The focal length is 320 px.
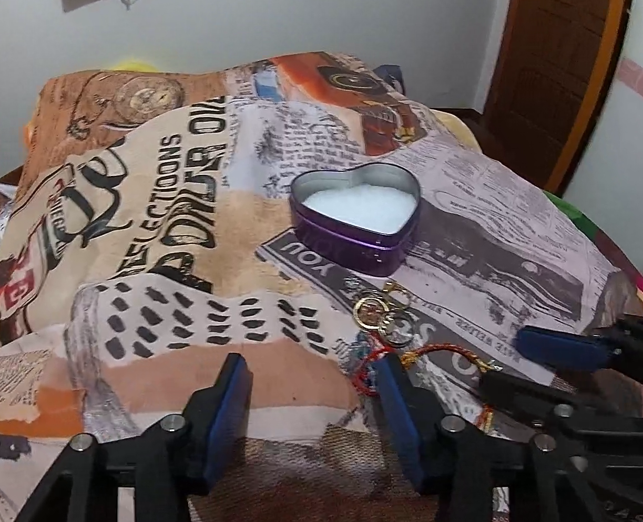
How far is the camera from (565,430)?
3.21 inches

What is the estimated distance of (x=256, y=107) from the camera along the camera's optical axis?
1.044 feet

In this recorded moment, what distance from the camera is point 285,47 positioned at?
1.207 meters

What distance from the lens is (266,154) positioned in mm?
289

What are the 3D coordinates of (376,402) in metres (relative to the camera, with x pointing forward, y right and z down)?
(0.139, 0.026, 0.066)

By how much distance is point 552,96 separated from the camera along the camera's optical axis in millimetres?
1304

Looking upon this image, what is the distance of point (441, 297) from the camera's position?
19.3 cm

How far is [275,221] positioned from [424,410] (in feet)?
0.659

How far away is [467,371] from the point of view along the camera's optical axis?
155 millimetres

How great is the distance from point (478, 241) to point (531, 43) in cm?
198.9

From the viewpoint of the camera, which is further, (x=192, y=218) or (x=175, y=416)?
(x=192, y=218)

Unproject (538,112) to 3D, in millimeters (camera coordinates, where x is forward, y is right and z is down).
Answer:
(1448, 1279, -899)

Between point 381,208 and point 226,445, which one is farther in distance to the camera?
point 381,208

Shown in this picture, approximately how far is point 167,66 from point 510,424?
1.459m

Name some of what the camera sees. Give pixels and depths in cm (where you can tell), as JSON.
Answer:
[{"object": "printed blanket", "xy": [187, 257], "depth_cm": 17.9}, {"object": "wooden door", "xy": [560, 47]}, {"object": "red-and-gold cord bracelet", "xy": [439, 357]}, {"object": "open purple heart-shaped tin", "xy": [358, 218]}, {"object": "clasp", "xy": [381, 312], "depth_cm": 18.8}]

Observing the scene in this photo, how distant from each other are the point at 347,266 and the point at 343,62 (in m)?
0.656

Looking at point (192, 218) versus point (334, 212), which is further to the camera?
point (334, 212)

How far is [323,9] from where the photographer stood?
1126 mm
